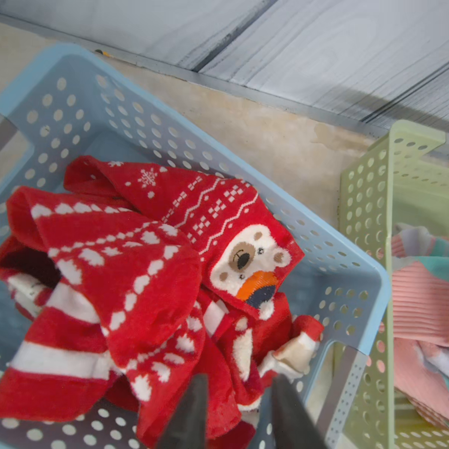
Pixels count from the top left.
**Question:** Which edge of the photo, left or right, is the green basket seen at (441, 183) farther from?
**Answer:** left

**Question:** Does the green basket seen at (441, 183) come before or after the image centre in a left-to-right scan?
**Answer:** after

